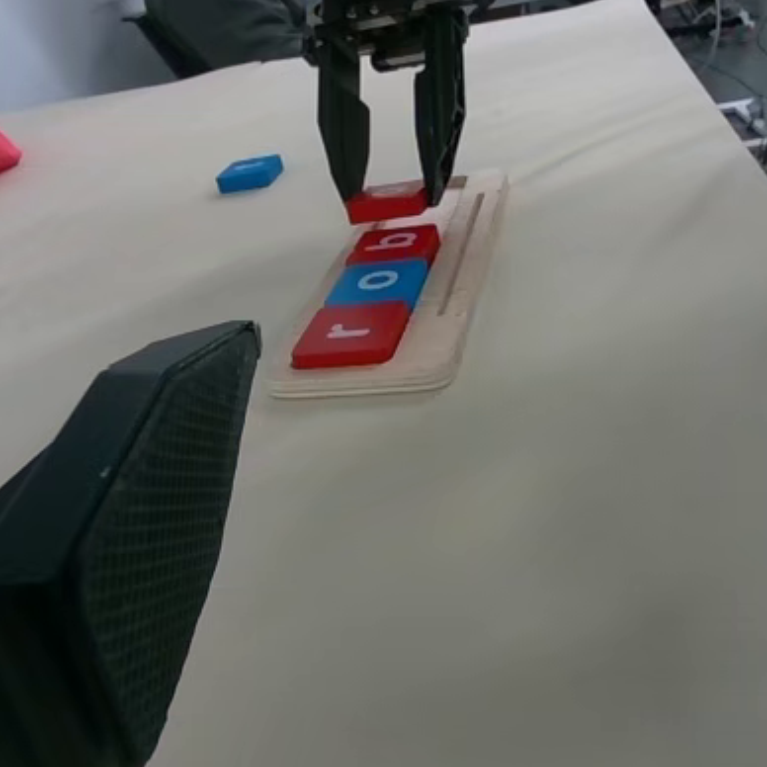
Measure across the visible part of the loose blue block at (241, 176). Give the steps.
Physical span ≈ 3.6 cm
Endpoints: (216, 181), (284, 168)
Span in pixels = √((284 − 216)² + (181 − 168)²) = 69 px
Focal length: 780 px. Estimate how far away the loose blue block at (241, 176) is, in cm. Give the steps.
Depth = focal length × physical span / span in pixels = 780 × 3.6 / 69 = 40.7 cm
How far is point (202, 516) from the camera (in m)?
0.078
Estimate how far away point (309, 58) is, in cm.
29.1
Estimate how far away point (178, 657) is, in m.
0.073
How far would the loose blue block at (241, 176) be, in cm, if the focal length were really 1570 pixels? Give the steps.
Depth = focal length × physical span / span in pixels = 1570 × 3.6 / 69 = 81.9 cm
